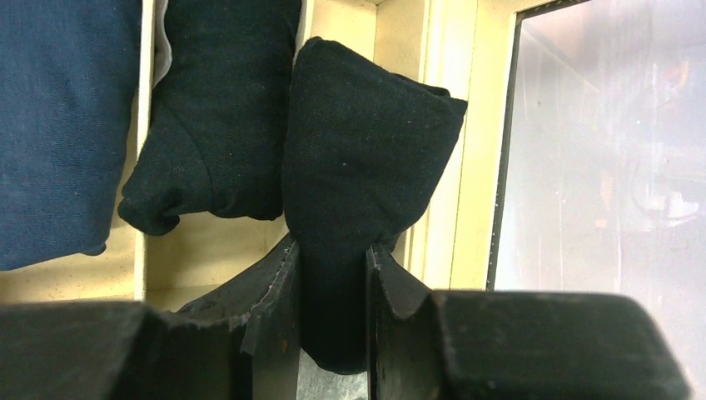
**Question:** Say the depth of point (129, 206). Roughly is fine.
**Answer:** 5 in

**Question:** What's the depth of point (343, 182) in this frame? Roughly is fine.
**Answer:** 5 in

**Question:** How far away does point (261, 372) sit from the point where this was shot? Roughly is fine.
**Answer:** 3 in

**Question:** Between point (261, 372) and point (343, 182), how far is it? Roughly is fine.
**Answer:** 3 in

**Question:** Could you check which is nearer to the camera, point (273, 262) or point (292, 175)?
**Answer:** point (273, 262)

